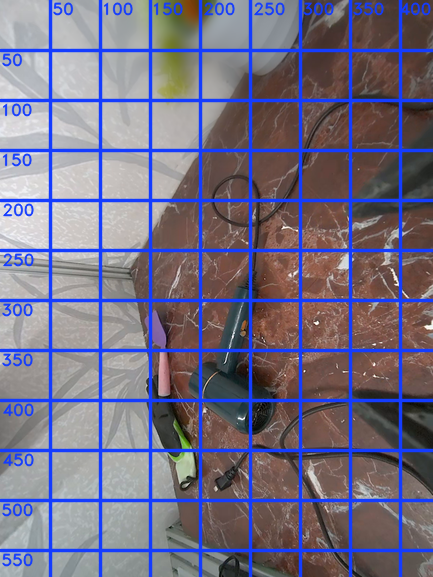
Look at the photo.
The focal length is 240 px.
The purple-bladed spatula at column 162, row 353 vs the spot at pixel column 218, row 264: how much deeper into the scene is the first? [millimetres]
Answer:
119
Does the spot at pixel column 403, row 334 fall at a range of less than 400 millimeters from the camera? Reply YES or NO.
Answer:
YES
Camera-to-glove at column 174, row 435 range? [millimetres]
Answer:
485
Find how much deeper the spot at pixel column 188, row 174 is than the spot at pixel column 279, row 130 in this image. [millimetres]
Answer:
181
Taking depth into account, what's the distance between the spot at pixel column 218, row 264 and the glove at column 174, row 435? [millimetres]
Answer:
363
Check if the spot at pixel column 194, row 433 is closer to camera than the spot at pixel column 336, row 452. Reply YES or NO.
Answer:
NO
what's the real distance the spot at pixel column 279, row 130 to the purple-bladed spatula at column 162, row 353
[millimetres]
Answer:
478
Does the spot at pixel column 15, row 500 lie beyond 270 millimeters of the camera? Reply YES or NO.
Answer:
YES
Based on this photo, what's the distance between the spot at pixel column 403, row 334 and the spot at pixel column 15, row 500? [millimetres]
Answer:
703
